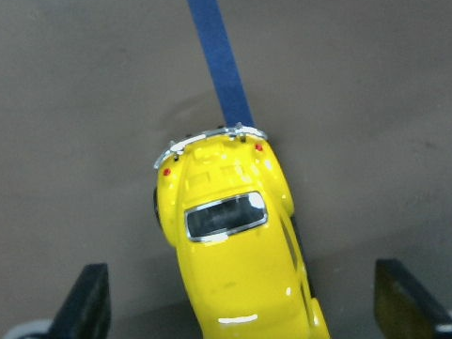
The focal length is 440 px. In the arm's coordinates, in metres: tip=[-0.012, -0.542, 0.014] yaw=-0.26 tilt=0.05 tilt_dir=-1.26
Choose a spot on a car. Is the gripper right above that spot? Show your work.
Car: pixel (232, 254)
Going straight down, the gripper lands at: (238, 270)
Offset right in the picture ≈ -0.004 m
Offset up in the picture ≈ 0.018 m
Picture right, in the arm's axes = (cos(yaw), sin(yaw)) = (cos(-0.26), sin(-0.26)) = (0.966, -0.257)
Picture up, in the arm's axes = (-sin(yaw), cos(yaw)) = (0.257, 0.966)
Move = offset right × picture right + offset up × picture up = -0.004 × (0.966, -0.257) + 0.018 × (0.257, 0.966) = (0.001, 0.018) m
Goal = tip + move = (-0.012, -0.542) + (0.001, 0.018) = (-0.011, -0.524) m
Length of the move = √(0.001² + 0.018²) = 0.018 m
Lined up (within 0.02 m)? 0.018 < 0.02, so yes
